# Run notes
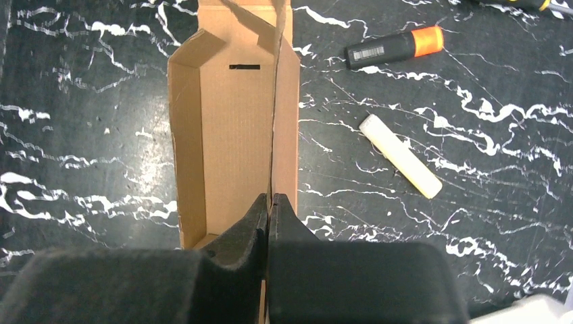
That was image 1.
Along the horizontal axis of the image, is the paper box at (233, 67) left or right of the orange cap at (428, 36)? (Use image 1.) Left
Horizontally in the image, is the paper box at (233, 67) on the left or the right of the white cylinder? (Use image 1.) Left
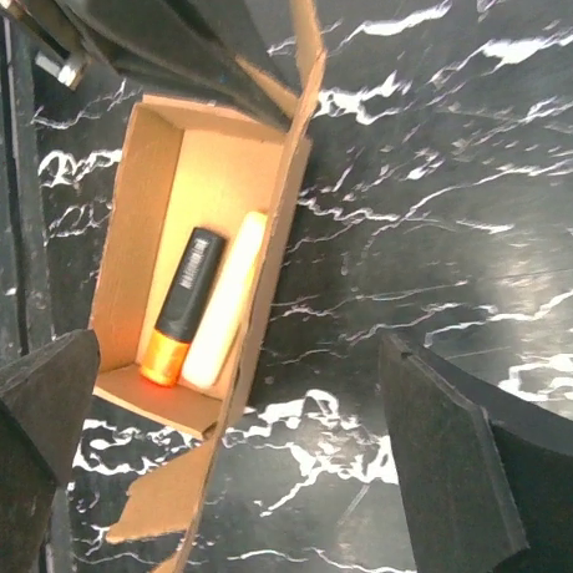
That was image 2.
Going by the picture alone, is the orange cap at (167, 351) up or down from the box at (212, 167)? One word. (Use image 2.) Down
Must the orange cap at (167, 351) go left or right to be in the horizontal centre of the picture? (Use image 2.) Right
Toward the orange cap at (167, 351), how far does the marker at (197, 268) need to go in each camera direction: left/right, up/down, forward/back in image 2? Left: 21 mm, down: 54 mm, forward: 8 mm
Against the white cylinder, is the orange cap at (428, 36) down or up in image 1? Up
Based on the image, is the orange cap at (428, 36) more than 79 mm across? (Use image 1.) No
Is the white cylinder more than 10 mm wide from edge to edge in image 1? Yes
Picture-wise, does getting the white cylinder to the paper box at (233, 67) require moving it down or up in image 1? Up
